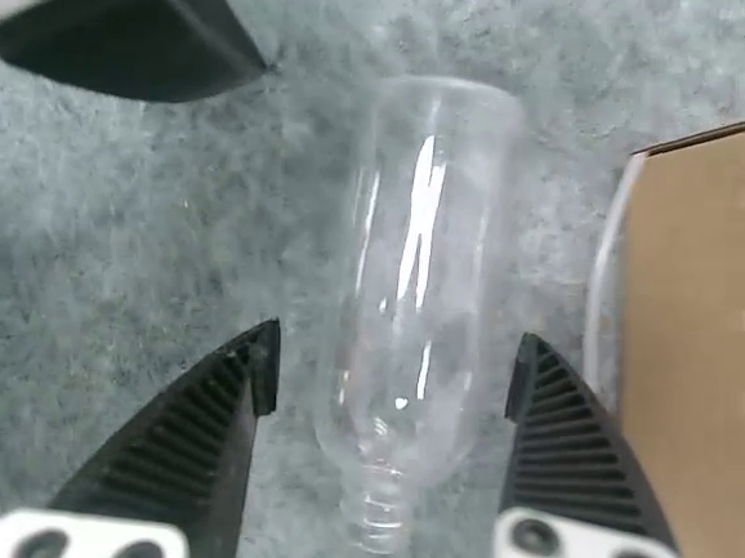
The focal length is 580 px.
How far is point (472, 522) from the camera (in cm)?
17.6
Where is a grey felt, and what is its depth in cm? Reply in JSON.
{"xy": [105, 236], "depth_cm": 16.1}
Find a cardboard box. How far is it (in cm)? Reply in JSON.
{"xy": [683, 348], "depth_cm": 16.0}
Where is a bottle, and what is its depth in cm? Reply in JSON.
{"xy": [402, 374], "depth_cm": 17.2}
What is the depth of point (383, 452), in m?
0.170
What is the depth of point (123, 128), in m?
0.163
